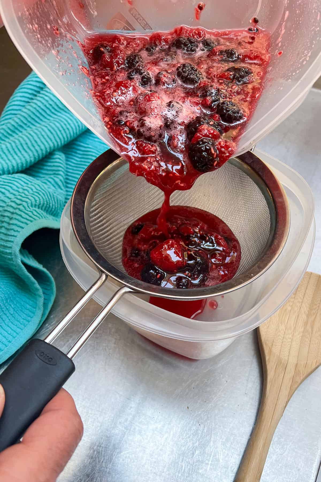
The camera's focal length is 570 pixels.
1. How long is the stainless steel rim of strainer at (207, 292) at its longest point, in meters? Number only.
0.157
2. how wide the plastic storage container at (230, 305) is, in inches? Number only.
6.0
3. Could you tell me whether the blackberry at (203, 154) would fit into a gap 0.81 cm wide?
no
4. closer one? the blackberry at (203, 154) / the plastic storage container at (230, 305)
blackberry
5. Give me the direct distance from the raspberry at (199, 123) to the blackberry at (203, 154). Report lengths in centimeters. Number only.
2.6
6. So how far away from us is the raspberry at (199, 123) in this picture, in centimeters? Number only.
38.2
